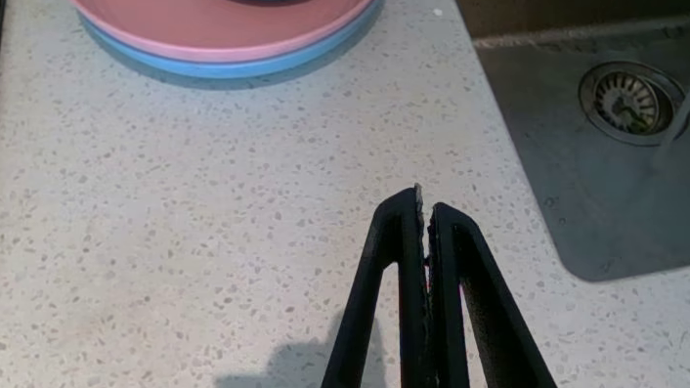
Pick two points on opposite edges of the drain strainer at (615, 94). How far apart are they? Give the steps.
True span ≈ 9.8 cm
Endpoints: (583, 78), (672, 122)
Span in pixels = √((672 - 583)² + (122 - 78)²) = 99 px
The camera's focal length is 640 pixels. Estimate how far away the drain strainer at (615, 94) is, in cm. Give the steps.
Distance from the camera = focal length × true span / span in pixels = 640 × 9.8 / 99 = 63.4 cm
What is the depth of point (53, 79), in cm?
33.2
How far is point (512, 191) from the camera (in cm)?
30.9
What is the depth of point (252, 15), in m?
0.361
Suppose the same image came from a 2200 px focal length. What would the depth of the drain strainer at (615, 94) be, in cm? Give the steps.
Distance from the camera = focal length × true span / span in pixels = 2200 × 9.8 / 99 = 217.8 cm
